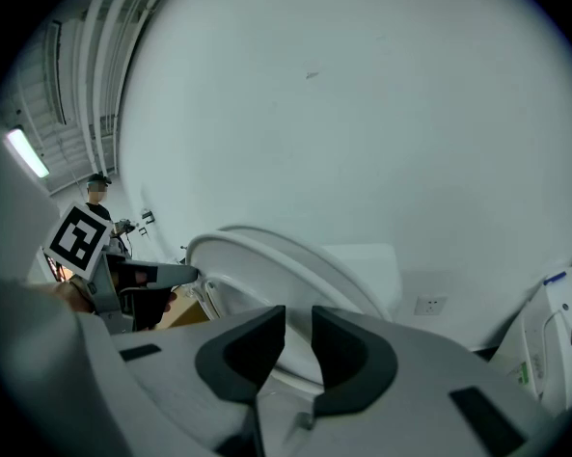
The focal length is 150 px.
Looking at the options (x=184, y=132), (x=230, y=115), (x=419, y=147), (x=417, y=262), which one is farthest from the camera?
(x=184, y=132)

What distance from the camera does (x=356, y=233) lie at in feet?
1.002

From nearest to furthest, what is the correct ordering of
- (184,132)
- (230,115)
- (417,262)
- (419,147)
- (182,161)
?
(419,147) → (417,262) → (230,115) → (184,132) → (182,161)

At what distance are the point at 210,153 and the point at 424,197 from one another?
584 mm

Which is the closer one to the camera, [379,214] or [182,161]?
[379,214]

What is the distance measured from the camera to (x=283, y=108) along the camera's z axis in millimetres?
268

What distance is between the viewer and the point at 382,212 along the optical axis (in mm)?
260

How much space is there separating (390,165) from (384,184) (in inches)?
1.49

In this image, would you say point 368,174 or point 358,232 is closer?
point 368,174

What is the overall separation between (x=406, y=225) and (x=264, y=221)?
1.176ft

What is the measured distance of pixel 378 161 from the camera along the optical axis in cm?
22.6

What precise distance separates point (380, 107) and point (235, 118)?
34.1 centimetres

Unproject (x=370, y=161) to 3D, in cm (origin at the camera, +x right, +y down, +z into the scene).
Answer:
(15.6, -12.7, 23.3)

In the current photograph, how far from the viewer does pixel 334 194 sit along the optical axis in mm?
296

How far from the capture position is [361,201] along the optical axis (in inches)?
10.76

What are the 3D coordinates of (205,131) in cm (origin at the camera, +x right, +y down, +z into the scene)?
(-26.3, -31.4, 39.9)

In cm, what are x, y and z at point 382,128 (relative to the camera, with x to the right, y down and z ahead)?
(16.6, -17.9, 19.8)

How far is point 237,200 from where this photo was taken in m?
0.450

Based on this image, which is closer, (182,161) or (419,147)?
(419,147)

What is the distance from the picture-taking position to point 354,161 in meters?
0.249

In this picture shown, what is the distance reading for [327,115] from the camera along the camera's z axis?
0.234 metres

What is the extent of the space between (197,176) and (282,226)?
1.324ft

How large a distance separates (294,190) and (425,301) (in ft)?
1.534
